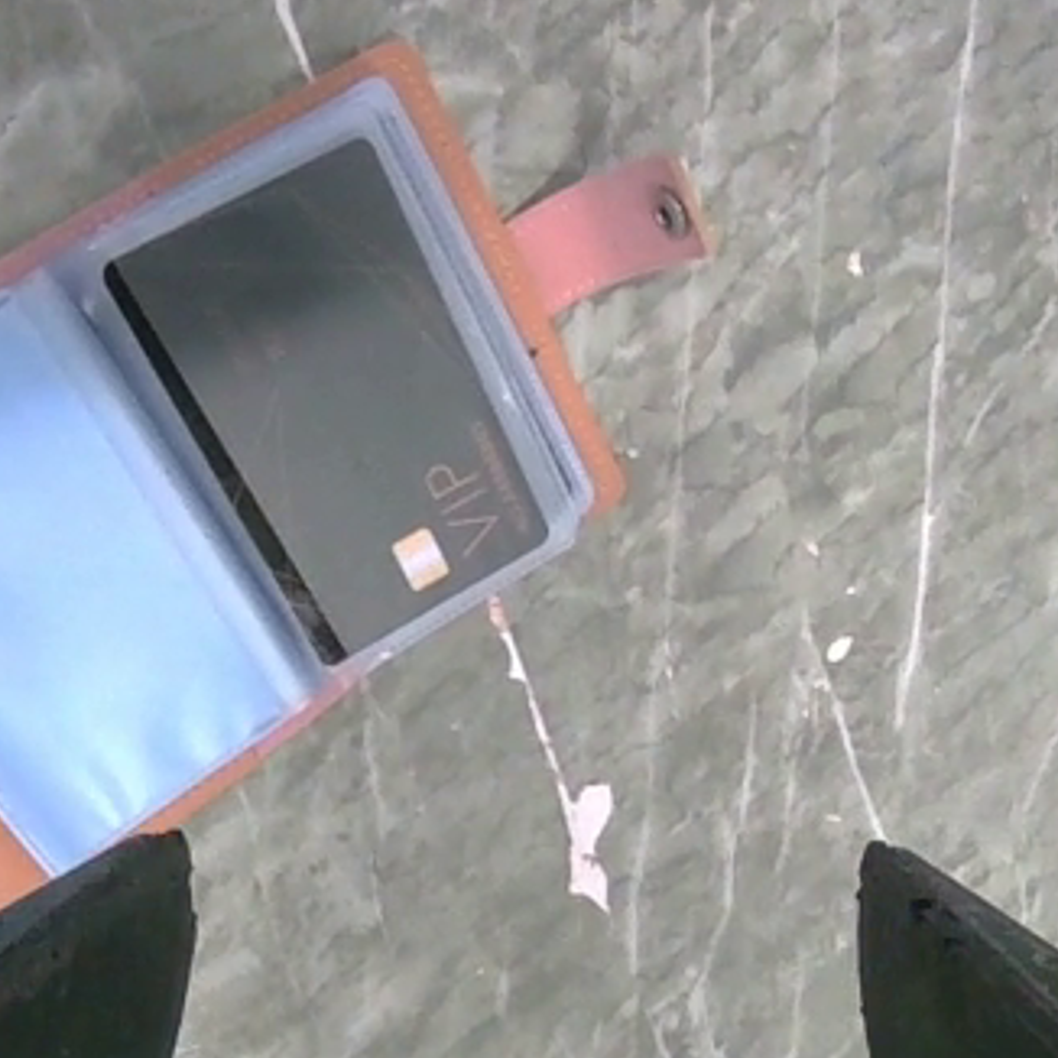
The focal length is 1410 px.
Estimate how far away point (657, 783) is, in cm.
34.4
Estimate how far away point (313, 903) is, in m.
0.306
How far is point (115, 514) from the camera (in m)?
0.254
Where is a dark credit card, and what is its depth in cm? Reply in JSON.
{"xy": [280, 303], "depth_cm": 25.3}
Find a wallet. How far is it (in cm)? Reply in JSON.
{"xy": [118, 501], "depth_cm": 25.3}
